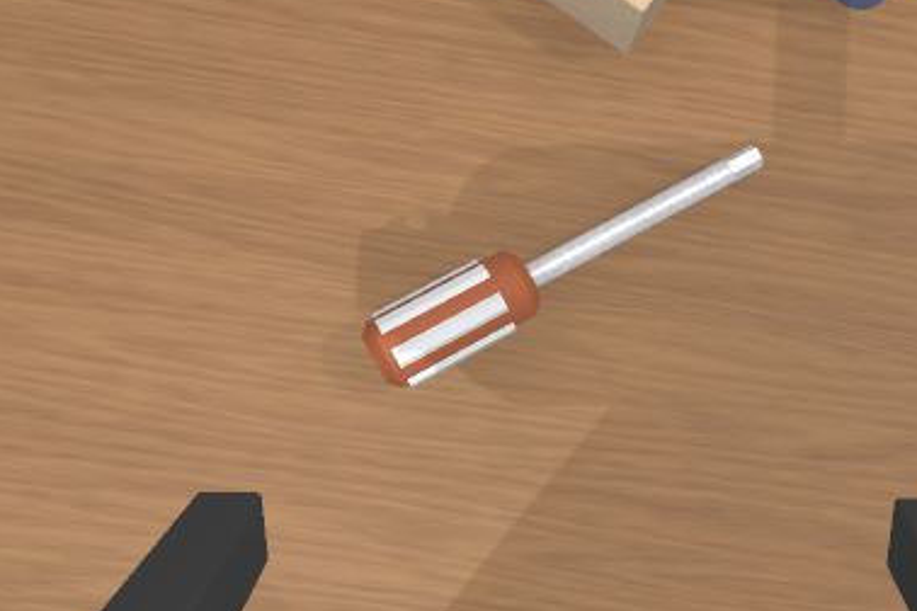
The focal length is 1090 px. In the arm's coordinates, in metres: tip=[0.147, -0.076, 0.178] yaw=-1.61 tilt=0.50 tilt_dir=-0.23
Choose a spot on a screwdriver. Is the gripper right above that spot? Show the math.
Screwdriver: at (510, 287)
Going straight down, the gripper lands at: (525, 509)
Error right in the image ≈ -0.005 m
Error up in the image ≈ 0.059 m
Image right, in the arm's axes = (cos(yaw), sin(yaw)) = (cos(-1.61), sin(-1.61)) = (-0.039, -0.999)
Image up, in the arm's axes = (-sin(yaw), cos(yaw)) = (0.999, -0.039)
Move = error right * image right + error up * image up = -0.005 * (-0.039, -0.999) + 0.059 * (0.999, -0.039) = (0.059, 0.003) m
Target = tip + move = (0.147, -0.076) + (0.059, 0.003) = (0.206, -0.073) m
Distance to move = sqrt(0.059^2 + 0.003^2) = 0.059 m
Lined up (within 0.02 m)? 0.059 >= 0.02, so no
